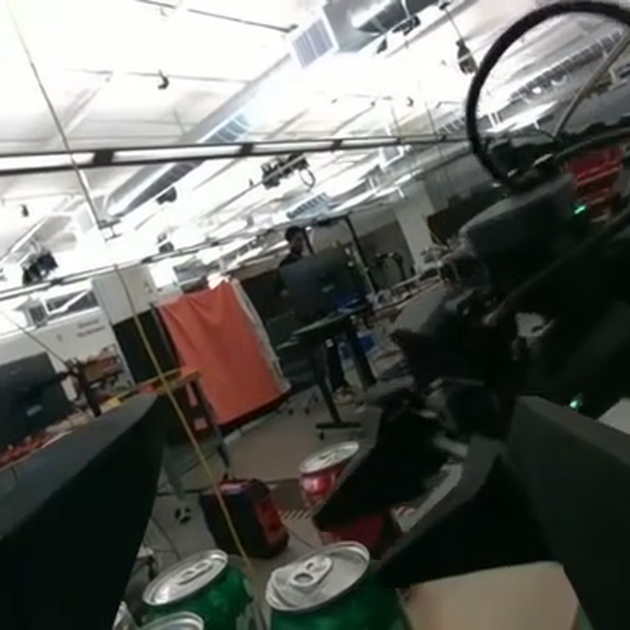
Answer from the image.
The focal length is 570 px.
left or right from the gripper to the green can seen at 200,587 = left
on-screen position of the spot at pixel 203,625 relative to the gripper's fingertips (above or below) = below
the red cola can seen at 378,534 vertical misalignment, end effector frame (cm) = down: 24.9
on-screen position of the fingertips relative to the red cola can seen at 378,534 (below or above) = above
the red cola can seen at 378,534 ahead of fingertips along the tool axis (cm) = 25.8
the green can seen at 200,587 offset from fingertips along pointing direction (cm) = 15.4
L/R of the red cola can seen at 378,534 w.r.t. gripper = right
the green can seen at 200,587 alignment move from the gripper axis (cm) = left: 6.1; down: 19.8
